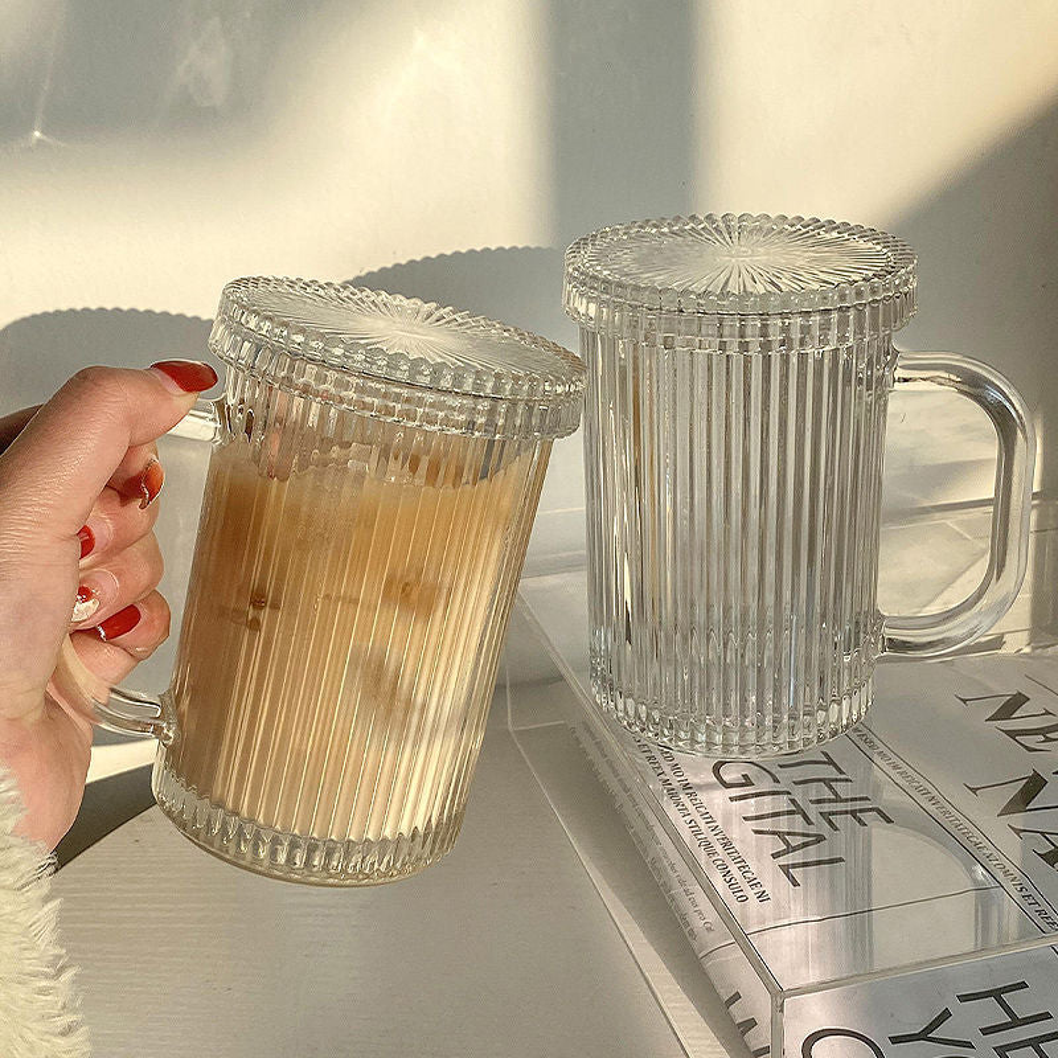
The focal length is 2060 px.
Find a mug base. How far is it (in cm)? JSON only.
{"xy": [298, 847], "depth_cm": 50.0}
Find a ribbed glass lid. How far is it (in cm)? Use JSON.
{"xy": [398, 356], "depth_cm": 47.0}
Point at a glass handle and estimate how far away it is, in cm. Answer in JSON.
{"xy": [117, 697], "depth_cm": 52.4}
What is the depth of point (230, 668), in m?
0.495
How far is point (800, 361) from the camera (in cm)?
51.3
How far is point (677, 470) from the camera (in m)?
0.528
